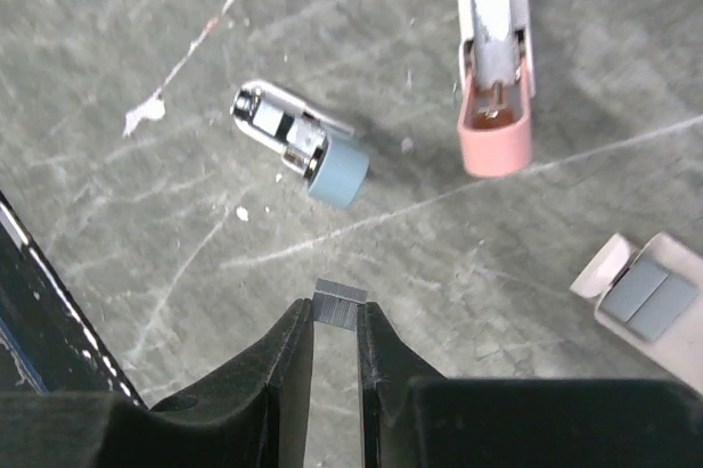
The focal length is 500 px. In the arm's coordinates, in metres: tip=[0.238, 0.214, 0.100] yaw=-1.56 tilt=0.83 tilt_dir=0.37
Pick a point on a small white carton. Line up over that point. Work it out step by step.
Small white carton: at (675, 306)
Spot straight below the gripper: (414, 269)
Offset right in the image: about 0.107 m
Offset up in the image: about -0.008 m
Image right, in the arm's axes = (cos(yaw), sin(yaw)) = (cos(-1.56), sin(-1.56)) = (0.011, -1.000)
Image up, in the arm's axes = (-sin(yaw), cos(yaw)) = (1.000, 0.011)
Move = offset right * image right + offset up * image up = 0.107 * (0.011, -1.000) + (-0.008) * (1.000, 0.011) = (-0.007, -0.107) m
New position = tip + move = (0.238, 0.214) + (-0.007, -0.107) = (0.231, 0.107) m
Length of the move = sqrt((-0.007)^2 + (-0.107)^2) = 0.107 m
Lined up before moving (within 0.02 m)? 0.107 >= 0.02, so no
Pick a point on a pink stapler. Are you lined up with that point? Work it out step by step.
Pink stapler: at (497, 71)
Spot straight below the gripper: (414, 269)
Offset right in the image: about 0.037 m
Offset up in the image: about 0.084 m
Image right, in the arm's axes = (cos(yaw), sin(yaw)) = (cos(-1.56), sin(-1.56)) = (0.011, -1.000)
Image up, in the arm's axes = (-sin(yaw), cos(yaw)) = (1.000, 0.011)
Move = offset right * image right + offset up * image up = 0.037 * (0.011, -1.000) + 0.084 * (1.000, 0.011) = (0.084, -0.036) m
New position = tip + move = (0.238, 0.214) + (0.084, -0.036) = (0.322, 0.178) m
Length of the move = sqrt(0.084^2 + (-0.036)^2) = 0.091 m
Lined up (within 0.02 m)? 0.091 >= 0.02, so no
